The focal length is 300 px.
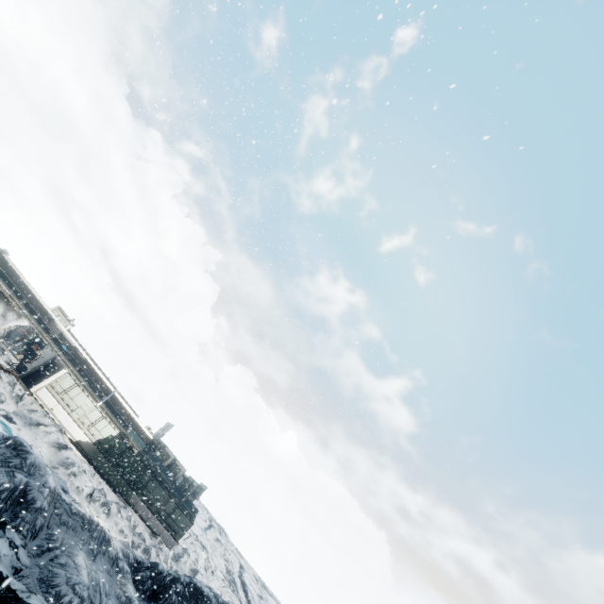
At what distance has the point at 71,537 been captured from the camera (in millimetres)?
12172

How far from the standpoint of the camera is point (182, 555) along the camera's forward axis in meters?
28.8

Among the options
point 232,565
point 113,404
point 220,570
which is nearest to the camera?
point 113,404

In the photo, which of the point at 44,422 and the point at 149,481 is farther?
the point at 149,481

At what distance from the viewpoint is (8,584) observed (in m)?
7.07

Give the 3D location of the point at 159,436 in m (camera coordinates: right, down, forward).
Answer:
(-15.84, 15.00, 33.69)

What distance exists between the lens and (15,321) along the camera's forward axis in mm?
24344

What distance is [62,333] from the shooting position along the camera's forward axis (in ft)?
92.6

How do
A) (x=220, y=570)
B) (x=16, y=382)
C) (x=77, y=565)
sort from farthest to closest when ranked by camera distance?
(x=220, y=570), (x=16, y=382), (x=77, y=565)

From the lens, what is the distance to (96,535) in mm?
13258

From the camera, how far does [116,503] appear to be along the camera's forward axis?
75.4ft

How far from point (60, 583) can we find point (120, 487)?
751 inches

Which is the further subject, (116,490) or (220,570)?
(220,570)

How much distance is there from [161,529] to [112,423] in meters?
10.5

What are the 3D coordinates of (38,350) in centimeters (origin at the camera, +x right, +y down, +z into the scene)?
(-2754, 507, 3153)

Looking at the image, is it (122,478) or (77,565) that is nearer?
(77,565)

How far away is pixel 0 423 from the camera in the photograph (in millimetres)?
18344

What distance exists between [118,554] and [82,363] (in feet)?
62.9

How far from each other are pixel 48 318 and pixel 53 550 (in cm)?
2323

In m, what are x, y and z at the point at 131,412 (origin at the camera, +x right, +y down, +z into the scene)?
(-17.08, 11.12, 30.28)

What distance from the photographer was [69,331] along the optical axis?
104ft

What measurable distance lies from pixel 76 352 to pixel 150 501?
15.2 meters

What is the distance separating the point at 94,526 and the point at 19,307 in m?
21.0
